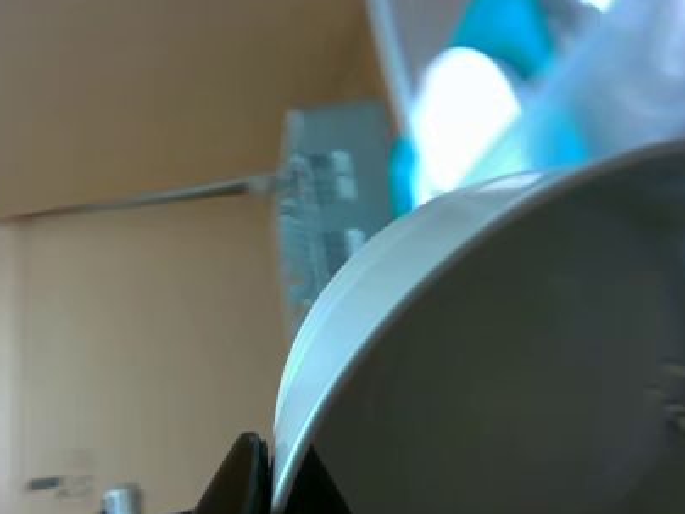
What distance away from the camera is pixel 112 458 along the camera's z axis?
3.468 ft

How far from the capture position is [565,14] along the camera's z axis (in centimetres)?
30.9

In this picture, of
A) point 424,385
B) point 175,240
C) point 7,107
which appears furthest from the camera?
point 175,240

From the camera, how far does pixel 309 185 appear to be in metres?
0.640

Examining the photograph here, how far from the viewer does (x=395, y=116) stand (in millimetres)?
637

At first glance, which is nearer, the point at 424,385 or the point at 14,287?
the point at 424,385

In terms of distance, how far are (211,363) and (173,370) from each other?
80mm

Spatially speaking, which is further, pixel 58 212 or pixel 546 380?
pixel 58 212

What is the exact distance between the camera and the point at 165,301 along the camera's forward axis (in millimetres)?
1157

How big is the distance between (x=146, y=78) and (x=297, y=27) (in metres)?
0.202

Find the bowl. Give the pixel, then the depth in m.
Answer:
(565,367), 0.140 m

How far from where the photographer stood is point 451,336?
5.03 inches

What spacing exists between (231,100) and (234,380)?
62.0 centimetres

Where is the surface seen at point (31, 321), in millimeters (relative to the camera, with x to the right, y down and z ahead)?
(-648, 135, 1071)

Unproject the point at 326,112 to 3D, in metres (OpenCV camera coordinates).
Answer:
(-0.021, -0.172, 0.661)

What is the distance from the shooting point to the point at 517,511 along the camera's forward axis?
0.480ft

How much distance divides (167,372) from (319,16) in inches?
31.05

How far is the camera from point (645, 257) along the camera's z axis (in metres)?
0.131
